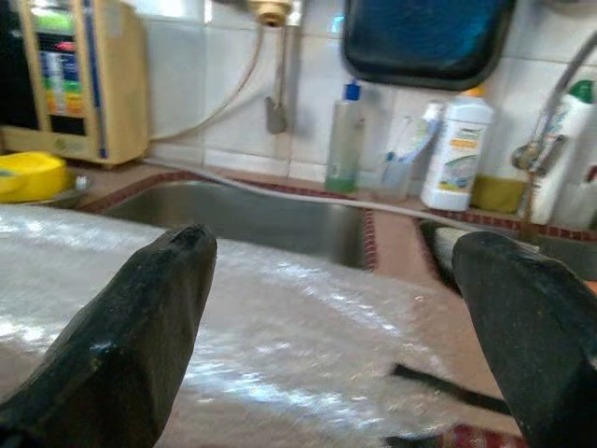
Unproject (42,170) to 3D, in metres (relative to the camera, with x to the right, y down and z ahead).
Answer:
(-0.328, -0.062, 0.483)

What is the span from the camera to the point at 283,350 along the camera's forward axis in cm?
27.6

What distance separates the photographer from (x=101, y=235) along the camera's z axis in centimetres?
38.3

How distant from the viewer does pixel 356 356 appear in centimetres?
27.7

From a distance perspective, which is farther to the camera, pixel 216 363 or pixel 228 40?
pixel 228 40

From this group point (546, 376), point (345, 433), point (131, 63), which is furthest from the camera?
point (131, 63)

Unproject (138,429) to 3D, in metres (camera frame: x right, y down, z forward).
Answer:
(-0.026, 0.036, 0.062)

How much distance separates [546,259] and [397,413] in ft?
0.674

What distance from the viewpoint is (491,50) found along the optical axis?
57.9cm

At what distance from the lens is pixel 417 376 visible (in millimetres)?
271

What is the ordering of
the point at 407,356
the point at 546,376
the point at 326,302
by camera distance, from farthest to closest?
1. the point at 326,302
2. the point at 407,356
3. the point at 546,376

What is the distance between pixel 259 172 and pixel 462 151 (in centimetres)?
39.4

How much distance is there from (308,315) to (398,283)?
116 mm

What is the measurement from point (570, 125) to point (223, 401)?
0.663 metres

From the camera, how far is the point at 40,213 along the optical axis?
15.87 inches

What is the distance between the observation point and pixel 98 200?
55.6cm

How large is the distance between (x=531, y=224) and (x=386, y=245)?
0.318 metres

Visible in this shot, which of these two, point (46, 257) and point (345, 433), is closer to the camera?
point (345, 433)

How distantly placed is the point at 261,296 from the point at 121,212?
14.92 inches

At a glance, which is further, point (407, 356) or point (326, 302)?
point (326, 302)

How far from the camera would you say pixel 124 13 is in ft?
2.066

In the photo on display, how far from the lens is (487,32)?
57.2 centimetres

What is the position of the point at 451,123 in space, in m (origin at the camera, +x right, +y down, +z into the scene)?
(0.265, -0.162, 0.633)
